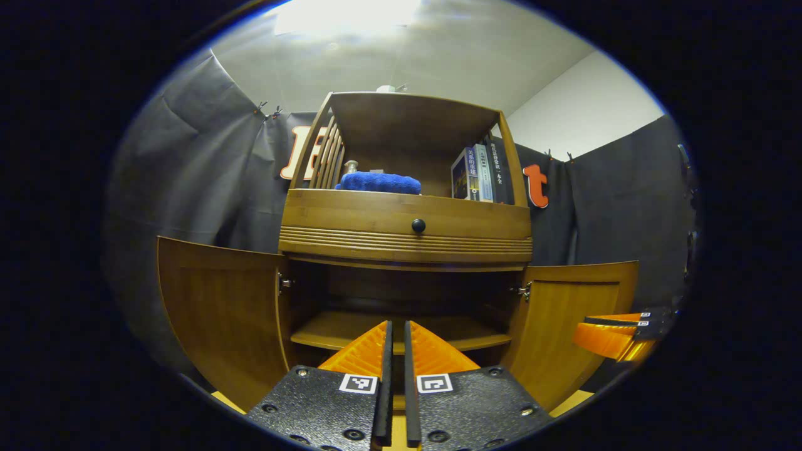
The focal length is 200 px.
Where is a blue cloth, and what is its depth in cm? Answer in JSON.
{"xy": [379, 183], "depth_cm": 41.7}
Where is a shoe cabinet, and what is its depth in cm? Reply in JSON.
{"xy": [408, 251], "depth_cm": 36.0}
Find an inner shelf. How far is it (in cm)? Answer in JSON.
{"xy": [351, 329], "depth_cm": 45.0}
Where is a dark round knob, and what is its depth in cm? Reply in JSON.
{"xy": [418, 225], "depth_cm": 36.2}
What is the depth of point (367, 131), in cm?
68.0
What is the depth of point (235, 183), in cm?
53.8
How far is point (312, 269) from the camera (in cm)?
51.8
